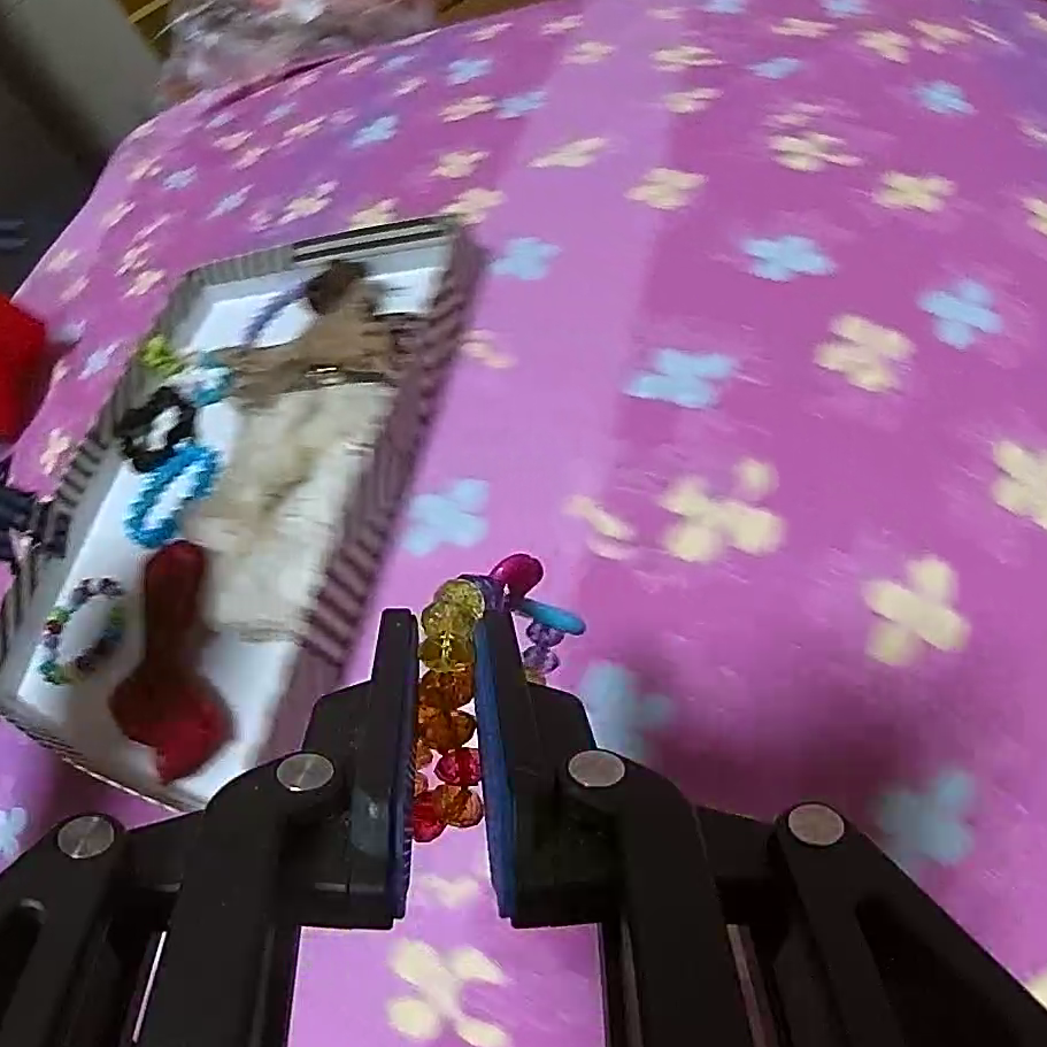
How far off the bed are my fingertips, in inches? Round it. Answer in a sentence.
The tips are 5 inches up.
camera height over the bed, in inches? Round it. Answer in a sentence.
The camera is at 10 inches.
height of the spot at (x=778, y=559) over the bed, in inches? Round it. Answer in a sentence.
It's 0 inches up.
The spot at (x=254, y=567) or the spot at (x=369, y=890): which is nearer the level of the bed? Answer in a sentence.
It's the spot at (x=254, y=567).
